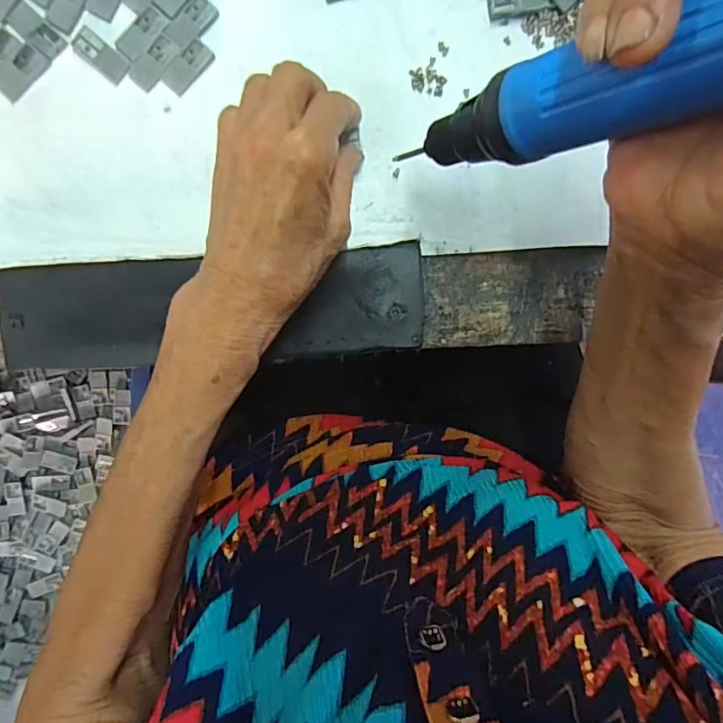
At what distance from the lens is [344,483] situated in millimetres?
306

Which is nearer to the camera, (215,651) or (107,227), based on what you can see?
(215,651)

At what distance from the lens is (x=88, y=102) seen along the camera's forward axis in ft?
0.812

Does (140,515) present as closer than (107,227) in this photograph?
Yes

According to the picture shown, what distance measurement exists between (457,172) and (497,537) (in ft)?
0.624

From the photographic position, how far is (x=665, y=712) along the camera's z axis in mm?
184

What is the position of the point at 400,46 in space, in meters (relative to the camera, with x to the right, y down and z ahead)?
(0.021, -0.170, 0.263)

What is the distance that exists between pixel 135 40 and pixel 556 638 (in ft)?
1.116

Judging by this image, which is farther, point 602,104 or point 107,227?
point 107,227

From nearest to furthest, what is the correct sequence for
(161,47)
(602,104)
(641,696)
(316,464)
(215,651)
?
(602,104), (641,696), (215,651), (161,47), (316,464)

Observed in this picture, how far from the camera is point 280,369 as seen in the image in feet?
1.193

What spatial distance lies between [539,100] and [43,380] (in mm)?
418

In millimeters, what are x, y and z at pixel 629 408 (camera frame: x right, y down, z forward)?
(122, 21, 233)

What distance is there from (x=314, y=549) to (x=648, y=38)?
0.247 metres

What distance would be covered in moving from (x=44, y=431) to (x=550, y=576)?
0.392m

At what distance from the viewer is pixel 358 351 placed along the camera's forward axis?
0.269m

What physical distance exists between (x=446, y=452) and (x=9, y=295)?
0.867ft

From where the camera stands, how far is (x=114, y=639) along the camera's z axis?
8.76 inches

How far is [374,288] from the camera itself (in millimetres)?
265

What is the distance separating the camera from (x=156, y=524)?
0.226 metres

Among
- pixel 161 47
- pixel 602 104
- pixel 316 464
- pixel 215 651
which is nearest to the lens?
pixel 602 104

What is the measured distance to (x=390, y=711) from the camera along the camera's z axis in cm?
19.4

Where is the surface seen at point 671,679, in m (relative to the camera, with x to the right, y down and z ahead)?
(0.110, 0.113, 0.189)
